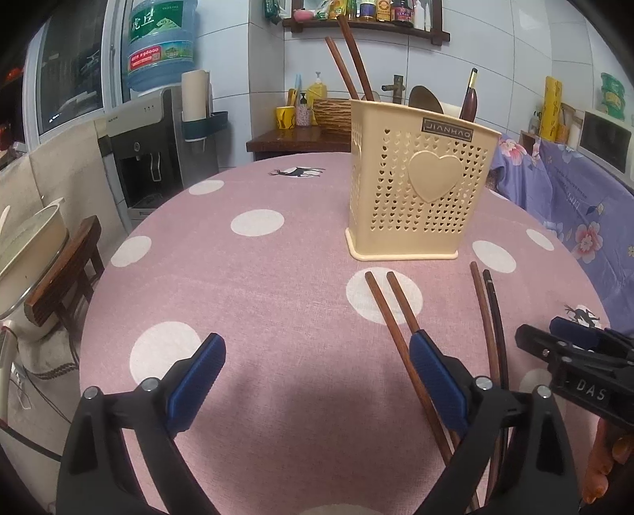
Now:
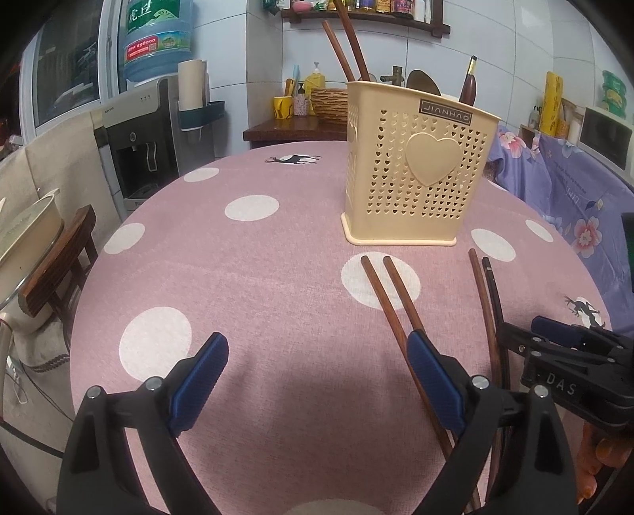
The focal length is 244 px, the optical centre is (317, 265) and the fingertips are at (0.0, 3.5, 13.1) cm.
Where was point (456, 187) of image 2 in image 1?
[457, 203]
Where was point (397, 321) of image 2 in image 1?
[400, 335]
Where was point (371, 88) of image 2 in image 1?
[375, 107]
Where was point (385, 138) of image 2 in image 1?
[388, 157]
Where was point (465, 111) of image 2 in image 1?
[466, 128]
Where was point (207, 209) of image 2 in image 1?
[213, 223]
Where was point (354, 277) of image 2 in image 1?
[359, 292]
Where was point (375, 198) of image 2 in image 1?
[379, 215]
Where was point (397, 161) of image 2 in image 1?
[400, 179]
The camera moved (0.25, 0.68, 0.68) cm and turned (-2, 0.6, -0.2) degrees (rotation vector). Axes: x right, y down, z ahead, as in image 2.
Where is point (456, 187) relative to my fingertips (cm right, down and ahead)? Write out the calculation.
Same point in image 1: (457, 203)
Lens distortion: too large to triangulate
Depth by eye ≈ 20.0 cm
Right of the camera ≈ 13.5 cm
Down from the camera ≈ -7.6 cm
From the fingertips = (right, down, depth) − fingertips = (13.5, -7.6, 20.0) − (0.0, 3.5, 13.1) = (13.5, -11.1, 6.9) cm
Would closing now pinch that exact spot? no
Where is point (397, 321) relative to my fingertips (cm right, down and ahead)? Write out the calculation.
Same point in image 1: (400, 335)
Lens distortion: small
With the camera's turn undone = (400, 335) rotated by (2, -0.6, 0.2) degrees = (396, 326)
Parallax in y = 326 − 321 = 5 px, too small to triangulate
Depth by eye ≈ 17.1 cm
Right of the camera ≈ 6.0 cm
Down from the camera ≈ 4.2 cm
From the fingertips = (right, down, depth) − fingertips = (6.0, 4.2, 17.1) − (0.0, 3.5, 13.1) = (6.0, 0.7, 4.0) cm
Would closing now pinch that exact spot? no
